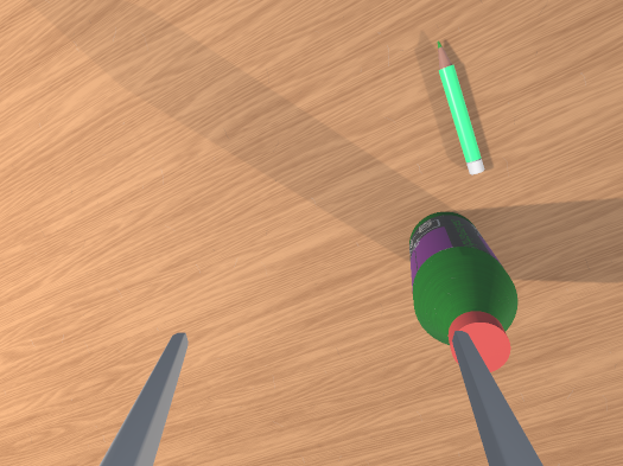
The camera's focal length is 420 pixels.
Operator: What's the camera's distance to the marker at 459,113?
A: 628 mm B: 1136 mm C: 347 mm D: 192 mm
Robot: C
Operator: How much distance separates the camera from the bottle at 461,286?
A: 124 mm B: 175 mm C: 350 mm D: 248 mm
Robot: D
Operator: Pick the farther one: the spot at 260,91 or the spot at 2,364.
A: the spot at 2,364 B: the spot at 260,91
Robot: A
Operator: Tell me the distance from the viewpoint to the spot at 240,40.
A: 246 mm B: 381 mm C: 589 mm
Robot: B
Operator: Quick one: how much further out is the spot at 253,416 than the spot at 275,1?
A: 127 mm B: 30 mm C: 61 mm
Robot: A
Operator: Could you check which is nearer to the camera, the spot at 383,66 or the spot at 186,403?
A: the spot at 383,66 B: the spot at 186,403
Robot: A
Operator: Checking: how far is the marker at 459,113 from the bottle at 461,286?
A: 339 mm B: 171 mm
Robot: B
